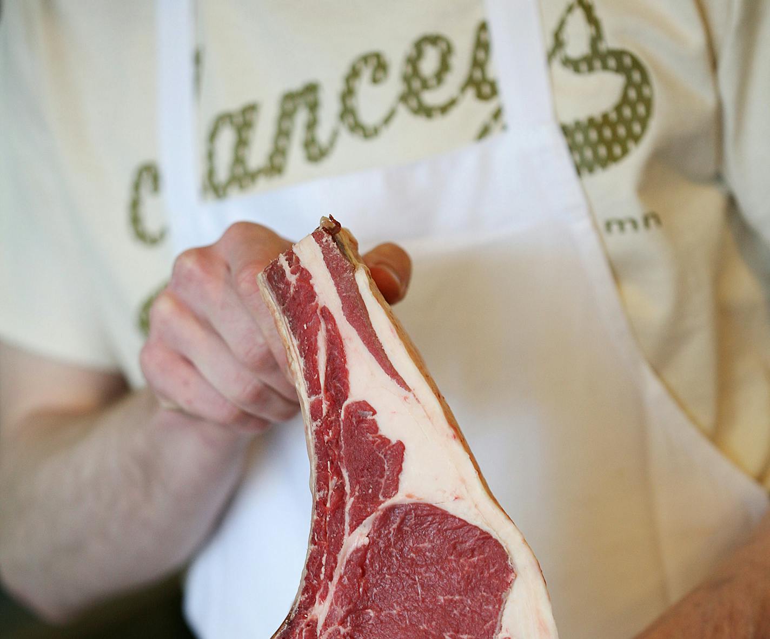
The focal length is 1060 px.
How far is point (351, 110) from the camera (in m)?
0.610
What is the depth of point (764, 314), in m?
0.634
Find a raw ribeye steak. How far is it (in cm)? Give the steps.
Location: (389, 474)
Edge pixels: (303, 239), (450, 637)
Span in the image = sqrt((450 - 303)**2 + (637 - 239)**2) = 424 px
Physical span ~ 17.5 cm
Distance from the camera = focal length * physical span / span in the image = 1060 * 17.5 / 424 = 43.8 cm
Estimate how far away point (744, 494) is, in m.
0.607
